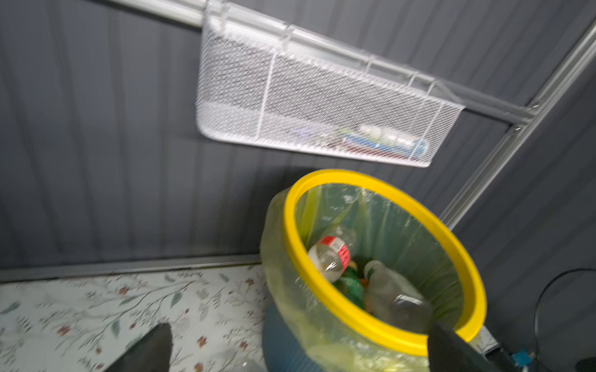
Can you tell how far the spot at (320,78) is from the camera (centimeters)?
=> 31.4 centimeters
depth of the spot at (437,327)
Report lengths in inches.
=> 3.5 inches
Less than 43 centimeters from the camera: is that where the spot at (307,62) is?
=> yes
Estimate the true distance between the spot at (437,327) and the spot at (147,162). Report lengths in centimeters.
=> 46.6 centimeters
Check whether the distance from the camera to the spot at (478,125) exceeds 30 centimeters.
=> yes
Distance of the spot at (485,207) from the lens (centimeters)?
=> 75.2 centimeters
